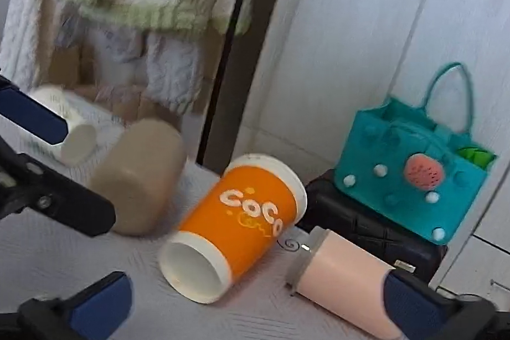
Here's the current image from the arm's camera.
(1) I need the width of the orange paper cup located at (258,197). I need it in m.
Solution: About 0.067 m
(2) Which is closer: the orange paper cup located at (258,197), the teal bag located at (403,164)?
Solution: The orange paper cup
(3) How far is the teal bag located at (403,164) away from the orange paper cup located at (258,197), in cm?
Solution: About 52.6 cm
